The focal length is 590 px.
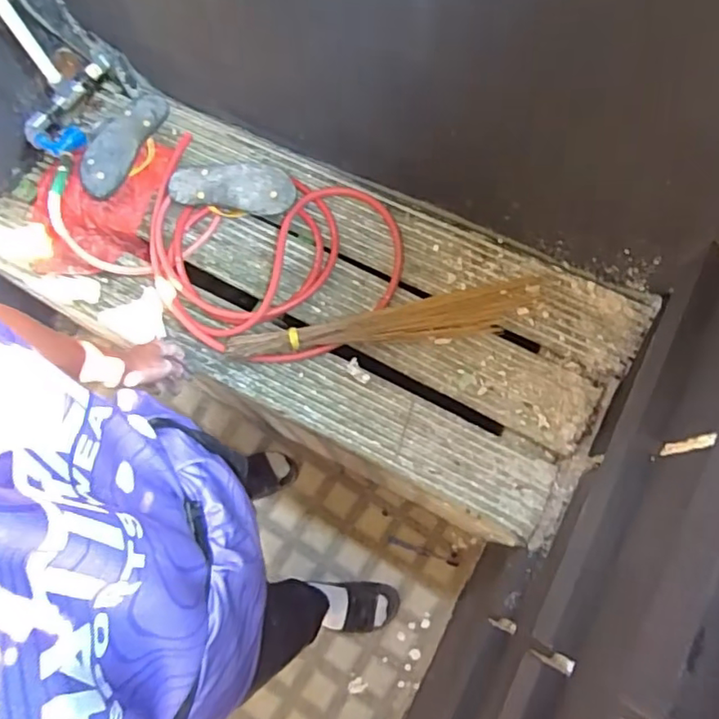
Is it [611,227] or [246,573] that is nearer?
[246,573]

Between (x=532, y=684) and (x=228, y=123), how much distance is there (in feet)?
3.572

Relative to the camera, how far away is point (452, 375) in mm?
1057

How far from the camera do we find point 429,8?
28.68 inches

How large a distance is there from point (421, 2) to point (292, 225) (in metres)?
0.493

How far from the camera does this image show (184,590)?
0.419m

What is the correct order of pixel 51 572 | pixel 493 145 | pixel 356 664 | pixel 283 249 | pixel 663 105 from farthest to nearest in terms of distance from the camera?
pixel 356 664, pixel 283 249, pixel 493 145, pixel 663 105, pixel 51 572

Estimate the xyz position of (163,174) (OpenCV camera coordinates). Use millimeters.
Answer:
(-393, -372, 1182)

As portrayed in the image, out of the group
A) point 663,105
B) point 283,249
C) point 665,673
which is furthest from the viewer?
point 283,249

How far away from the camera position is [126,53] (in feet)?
3.660

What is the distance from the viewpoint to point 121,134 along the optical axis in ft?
3.774

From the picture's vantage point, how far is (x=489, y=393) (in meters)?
1.041

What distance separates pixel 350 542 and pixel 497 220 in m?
0.897

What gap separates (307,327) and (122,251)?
1.381 ft

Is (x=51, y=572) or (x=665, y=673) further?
(x=665, y=673)

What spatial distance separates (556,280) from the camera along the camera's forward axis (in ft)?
3.489

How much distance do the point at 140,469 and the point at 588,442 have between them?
81.5 centimetres

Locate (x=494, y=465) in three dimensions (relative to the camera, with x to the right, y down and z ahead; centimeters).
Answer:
(23.3, 18.2, 101.4)

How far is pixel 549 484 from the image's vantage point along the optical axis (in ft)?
3.321

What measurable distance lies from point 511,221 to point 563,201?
0.376 ft

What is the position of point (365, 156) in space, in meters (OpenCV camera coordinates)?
(0.011, -0.366, 1.060)

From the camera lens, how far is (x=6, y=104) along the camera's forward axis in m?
1.070

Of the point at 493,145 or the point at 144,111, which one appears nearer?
the point at 493,145
